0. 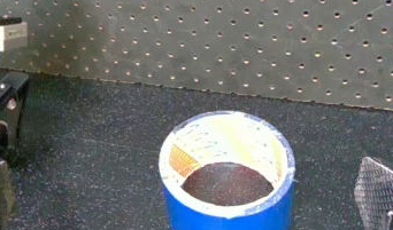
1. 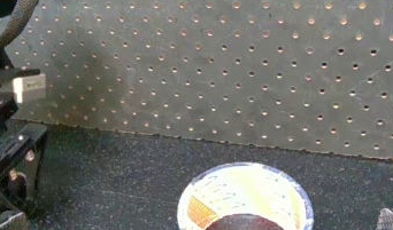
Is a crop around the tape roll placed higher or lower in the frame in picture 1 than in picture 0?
lower
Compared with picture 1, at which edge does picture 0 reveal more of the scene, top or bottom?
bottom
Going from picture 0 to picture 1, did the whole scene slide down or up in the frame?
down
